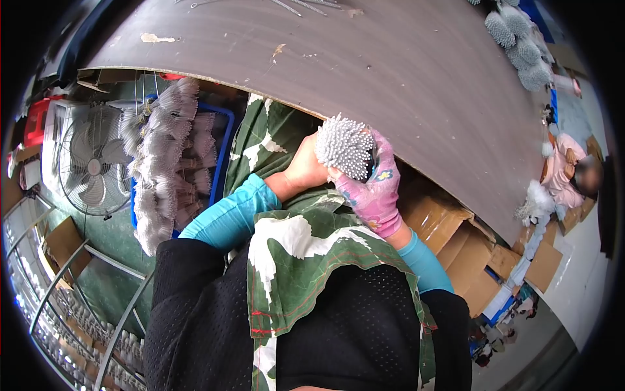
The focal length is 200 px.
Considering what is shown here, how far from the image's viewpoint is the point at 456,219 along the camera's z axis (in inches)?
15.54

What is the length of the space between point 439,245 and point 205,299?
0.49m

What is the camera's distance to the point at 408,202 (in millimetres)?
588

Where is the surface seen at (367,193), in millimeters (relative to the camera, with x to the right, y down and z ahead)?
(76, -17, 251)

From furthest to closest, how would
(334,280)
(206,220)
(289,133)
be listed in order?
(289,133), (206,220), (334,280)

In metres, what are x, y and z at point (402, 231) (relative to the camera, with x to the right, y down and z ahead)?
(0.138, 0.037, 0.271)

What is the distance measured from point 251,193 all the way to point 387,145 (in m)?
0.20

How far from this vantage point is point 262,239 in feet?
0.65

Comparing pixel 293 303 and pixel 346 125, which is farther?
pixel 346 125

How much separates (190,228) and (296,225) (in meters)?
0.17

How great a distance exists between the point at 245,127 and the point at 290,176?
14.7cm

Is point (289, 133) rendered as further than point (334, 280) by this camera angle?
Yes

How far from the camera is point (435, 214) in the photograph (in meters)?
0.46

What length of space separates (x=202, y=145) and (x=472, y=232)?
3.452 ft

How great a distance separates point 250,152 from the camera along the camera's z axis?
0.34 m

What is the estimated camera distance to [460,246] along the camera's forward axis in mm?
633

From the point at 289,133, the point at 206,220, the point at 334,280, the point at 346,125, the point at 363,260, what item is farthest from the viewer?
the point at 289,133

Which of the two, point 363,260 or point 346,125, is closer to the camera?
point 363,260

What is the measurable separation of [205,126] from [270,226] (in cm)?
56.1

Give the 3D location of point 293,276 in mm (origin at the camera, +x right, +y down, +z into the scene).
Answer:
(-15, 70, 192)

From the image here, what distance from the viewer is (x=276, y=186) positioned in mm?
303

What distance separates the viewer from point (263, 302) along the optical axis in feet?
0.52

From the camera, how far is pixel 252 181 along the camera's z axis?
296 mm
